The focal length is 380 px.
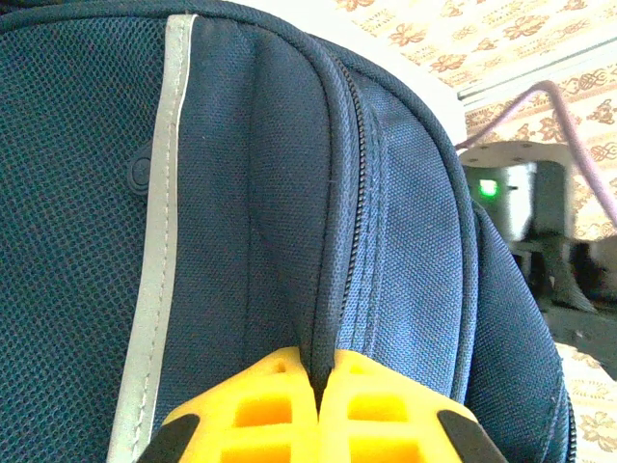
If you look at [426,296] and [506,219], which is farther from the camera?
[506,219]

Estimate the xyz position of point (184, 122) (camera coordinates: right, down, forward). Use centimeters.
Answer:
(-4.0, -3.4, 11.7)

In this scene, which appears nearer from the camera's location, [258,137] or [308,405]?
[308,405]

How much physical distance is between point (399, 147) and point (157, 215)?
76 millimetres

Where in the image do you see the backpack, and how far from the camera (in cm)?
(88, 213), 11.6 cm

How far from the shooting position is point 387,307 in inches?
3.92

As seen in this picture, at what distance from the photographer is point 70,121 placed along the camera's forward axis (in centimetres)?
12.1

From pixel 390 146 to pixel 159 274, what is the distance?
78 millimetres

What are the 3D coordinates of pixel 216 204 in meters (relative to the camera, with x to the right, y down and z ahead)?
(-0.029, -0.009, 0.115)

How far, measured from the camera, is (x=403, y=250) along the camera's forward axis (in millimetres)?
107

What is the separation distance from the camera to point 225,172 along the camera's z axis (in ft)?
0.378

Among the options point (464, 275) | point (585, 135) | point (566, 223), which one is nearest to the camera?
point (464, 275)

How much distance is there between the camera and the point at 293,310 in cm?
9.1

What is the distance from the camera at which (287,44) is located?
0.352 ft

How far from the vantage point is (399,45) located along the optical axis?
25.64 inches

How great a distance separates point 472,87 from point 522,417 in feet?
2.777

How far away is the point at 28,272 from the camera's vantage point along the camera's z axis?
11.1 centimetres

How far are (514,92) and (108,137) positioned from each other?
0.849m
